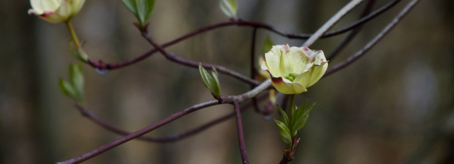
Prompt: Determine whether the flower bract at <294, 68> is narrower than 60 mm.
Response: Yes

